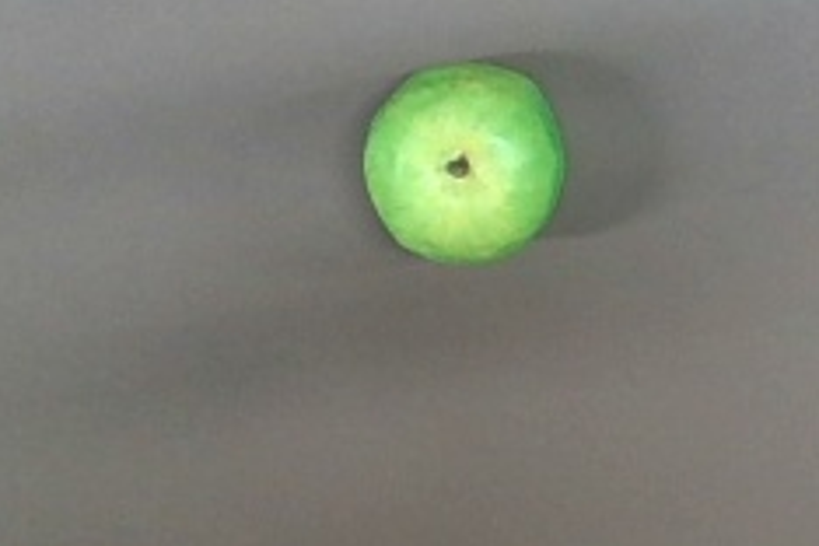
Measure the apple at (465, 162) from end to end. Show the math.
Actual size ≈ 7.5 cm
Edge pixels: (365, 162), (565, 162)
Apparent size = 565 − 365 = 200 px
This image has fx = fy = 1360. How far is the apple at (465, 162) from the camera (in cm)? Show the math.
Depth = focal length × actual size / apparent size = 1360 × 7.5 / 200 = 51.0 cm
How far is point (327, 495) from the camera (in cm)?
59.4
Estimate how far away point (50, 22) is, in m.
0.566
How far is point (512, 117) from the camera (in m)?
0.508
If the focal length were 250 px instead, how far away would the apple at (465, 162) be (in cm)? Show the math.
Depth = focal length × actual size / apparent size = 250 × 7.5 / 200 = 9.4 cm
